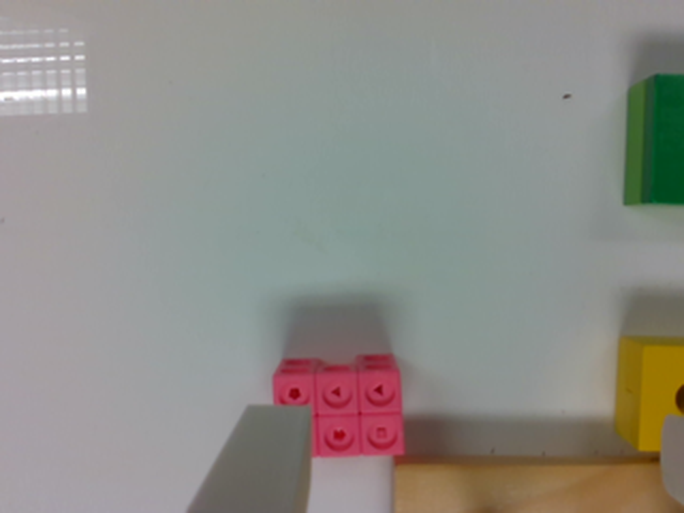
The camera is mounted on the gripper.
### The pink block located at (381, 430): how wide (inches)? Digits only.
0.7

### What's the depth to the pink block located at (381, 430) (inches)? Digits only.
11.8

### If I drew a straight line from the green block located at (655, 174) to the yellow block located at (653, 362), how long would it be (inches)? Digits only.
3.4

